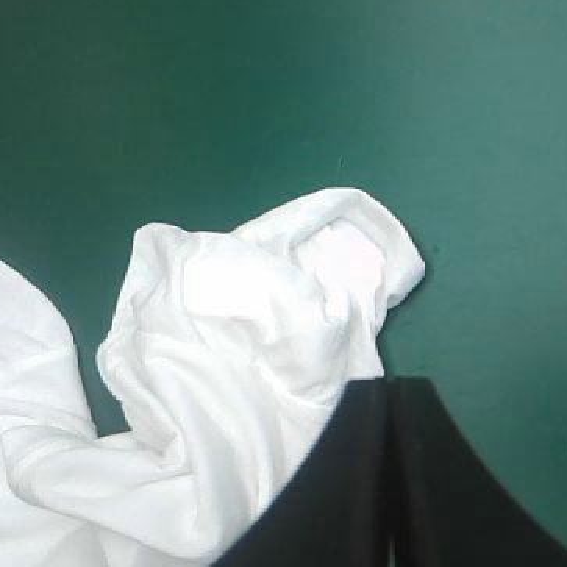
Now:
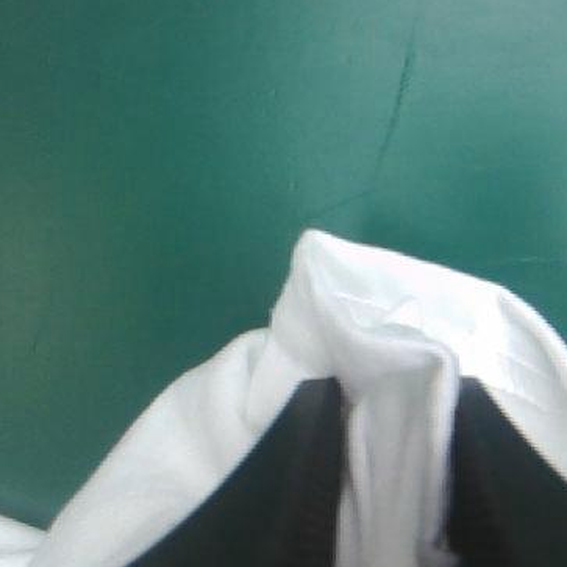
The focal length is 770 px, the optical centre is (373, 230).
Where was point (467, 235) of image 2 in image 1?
[402, 352]
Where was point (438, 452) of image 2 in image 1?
moved
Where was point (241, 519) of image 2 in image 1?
on the gripper
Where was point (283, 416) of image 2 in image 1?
on the gripper
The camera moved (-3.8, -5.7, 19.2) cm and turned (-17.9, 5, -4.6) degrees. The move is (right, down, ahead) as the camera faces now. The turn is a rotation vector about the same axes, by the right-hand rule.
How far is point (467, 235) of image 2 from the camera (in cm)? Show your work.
Same point in image 1: (402, 352)
Lens distortion: small
Without the rotation = (402, 352) rotated by (17.9, -5, 4.6) degrees = (334, 109)
Disparity in x = 334 - 467 = -133 px
Pixels from centre = 334 - 373 = -39 px
Depth = (focal length * move right - pixels from centre * move ahead) / disparity = (770 * (-3.8) - (-39) * 19.2) / (-133) = (-2926 - (-748.8)) / (-133) = -2177.2 / (-133) = 16.4 cm
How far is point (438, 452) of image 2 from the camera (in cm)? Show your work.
Same point in image 1: it moved, so can't triangulate
Depth by eye: about 10.4 cm
